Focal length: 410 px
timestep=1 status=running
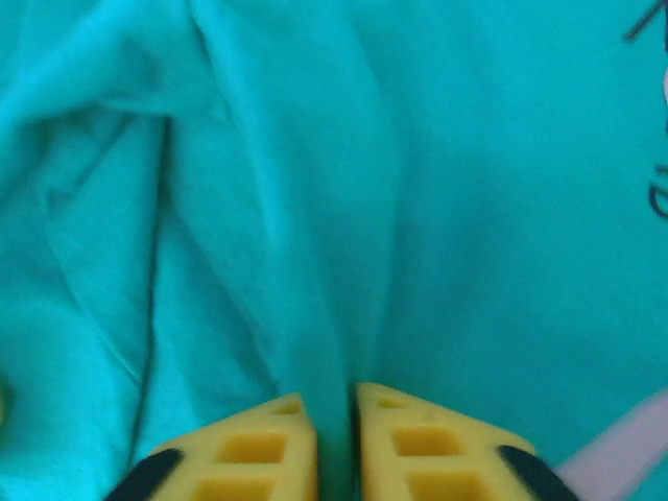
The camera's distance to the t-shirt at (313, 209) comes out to 101 millimetres.
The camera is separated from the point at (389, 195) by 103 millimetres.
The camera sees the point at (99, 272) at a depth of 108 millimetres.
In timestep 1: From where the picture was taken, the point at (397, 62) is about 108 millimetres away.
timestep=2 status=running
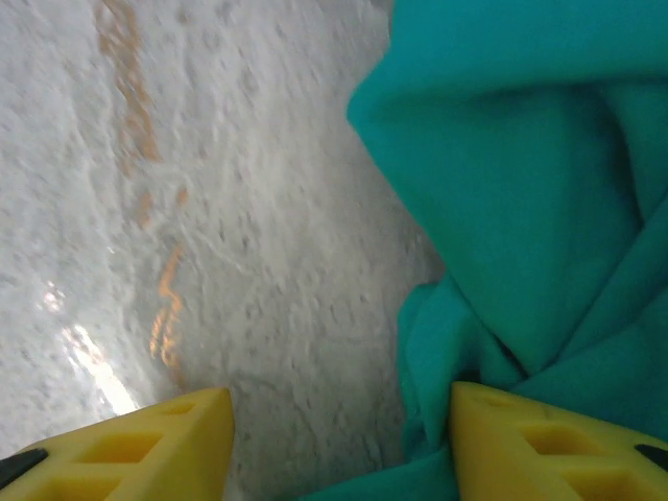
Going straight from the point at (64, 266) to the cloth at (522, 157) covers 104 millimetres.
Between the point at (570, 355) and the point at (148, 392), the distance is 93 millimetres.
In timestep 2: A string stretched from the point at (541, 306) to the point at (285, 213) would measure 60 millimetres.
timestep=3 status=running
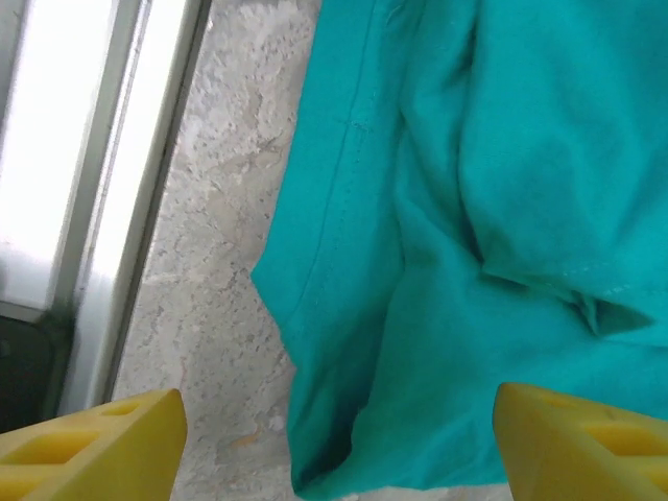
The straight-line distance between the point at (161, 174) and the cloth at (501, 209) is 101 millimetres.
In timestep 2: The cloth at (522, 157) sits 79 millimetres from the camera.
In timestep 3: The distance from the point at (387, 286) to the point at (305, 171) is 44 millimetres.
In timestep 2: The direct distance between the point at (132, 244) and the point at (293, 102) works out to 53 millimetres.
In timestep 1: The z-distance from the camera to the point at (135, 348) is 107 millimetres.
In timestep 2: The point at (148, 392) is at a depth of 95 millimetres.
